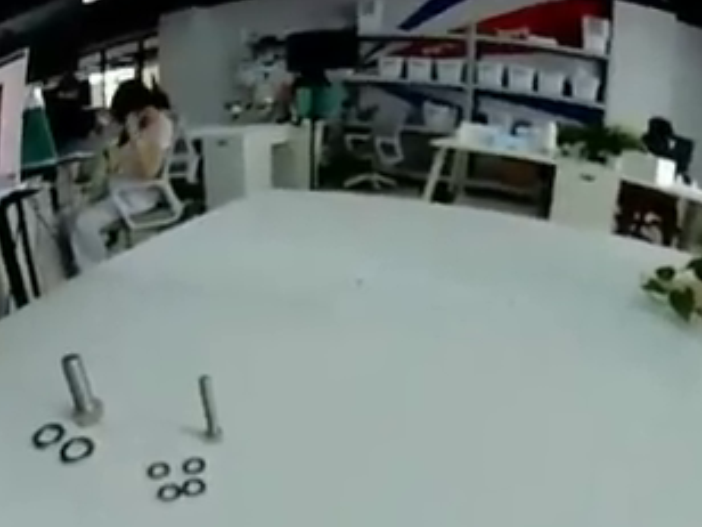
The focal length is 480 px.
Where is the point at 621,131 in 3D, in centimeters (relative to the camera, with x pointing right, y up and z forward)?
(184.0, 101.1, 289.8)

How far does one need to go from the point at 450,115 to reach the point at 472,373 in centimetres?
514.0

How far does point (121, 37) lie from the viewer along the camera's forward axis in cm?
604.0

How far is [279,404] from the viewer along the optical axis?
42.8 cm

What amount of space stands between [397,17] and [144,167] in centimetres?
419.6

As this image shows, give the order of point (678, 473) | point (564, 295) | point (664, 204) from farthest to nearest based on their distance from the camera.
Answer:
point (664, 204)
point (564, 295)
point (678, 473)

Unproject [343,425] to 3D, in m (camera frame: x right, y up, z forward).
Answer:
(-0.006, -0.140, 0.401)

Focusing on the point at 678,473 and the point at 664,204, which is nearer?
the point at 678,473

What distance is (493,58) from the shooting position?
4.874 metres

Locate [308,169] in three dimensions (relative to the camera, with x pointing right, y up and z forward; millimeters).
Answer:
(-363, 840, 4234)

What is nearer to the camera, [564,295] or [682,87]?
[564,295]

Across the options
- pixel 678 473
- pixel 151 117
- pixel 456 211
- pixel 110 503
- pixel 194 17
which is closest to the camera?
pixel 110 503

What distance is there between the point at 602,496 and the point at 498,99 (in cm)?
527.2

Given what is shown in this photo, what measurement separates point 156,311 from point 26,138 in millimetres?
1598

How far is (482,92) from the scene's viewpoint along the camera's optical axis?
5.021 meters

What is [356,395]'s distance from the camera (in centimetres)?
44.3

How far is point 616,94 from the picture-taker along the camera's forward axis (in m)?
4.340

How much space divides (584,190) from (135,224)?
2503 mm

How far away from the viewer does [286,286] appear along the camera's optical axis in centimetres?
69.6

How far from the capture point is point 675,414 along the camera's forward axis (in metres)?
0.415

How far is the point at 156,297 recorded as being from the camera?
663 mm

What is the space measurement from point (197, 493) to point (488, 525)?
21.8cm
